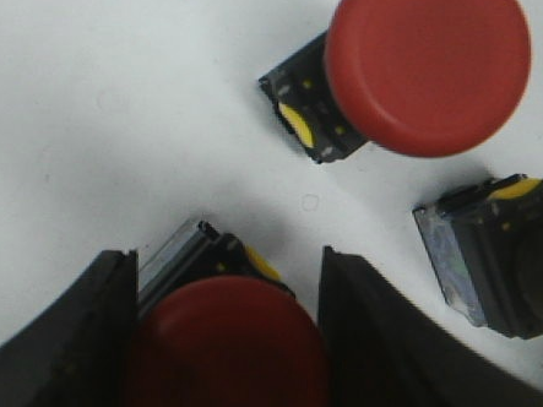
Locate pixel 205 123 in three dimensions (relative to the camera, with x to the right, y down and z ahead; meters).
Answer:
(-0.020, -0.024, 0.177)

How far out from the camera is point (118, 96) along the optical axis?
0.564ft

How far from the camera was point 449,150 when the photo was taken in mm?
113

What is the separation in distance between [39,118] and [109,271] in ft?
0.254

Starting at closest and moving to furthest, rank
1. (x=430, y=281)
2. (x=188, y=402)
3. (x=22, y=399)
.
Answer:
(x=22, y=399) < (x=188, y=402) < (x=430, y=281)

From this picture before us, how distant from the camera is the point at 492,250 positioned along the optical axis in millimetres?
156

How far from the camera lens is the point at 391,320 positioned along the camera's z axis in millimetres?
97

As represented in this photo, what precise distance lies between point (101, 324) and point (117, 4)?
0.108m

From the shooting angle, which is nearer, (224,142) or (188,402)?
(188,402)

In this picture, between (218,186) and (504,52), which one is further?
(218,186)

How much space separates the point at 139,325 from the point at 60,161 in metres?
0.078

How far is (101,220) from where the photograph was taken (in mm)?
175

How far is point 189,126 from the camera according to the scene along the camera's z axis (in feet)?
0.580

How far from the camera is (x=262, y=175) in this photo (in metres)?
0.182

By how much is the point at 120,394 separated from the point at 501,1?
3.86 inches

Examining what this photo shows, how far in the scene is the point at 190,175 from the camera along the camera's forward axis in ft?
0.585

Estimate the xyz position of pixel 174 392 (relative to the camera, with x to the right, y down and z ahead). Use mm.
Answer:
(-17, 32, 105)

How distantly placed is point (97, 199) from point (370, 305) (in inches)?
3.93

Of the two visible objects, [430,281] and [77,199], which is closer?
[77,199]

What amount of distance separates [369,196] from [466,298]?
3.9 centimetres

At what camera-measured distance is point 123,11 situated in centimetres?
17.0

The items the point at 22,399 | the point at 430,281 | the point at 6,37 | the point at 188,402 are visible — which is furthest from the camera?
the point at 430,281

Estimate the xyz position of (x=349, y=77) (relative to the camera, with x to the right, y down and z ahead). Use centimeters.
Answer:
(1.4, -2.2, 10.7)
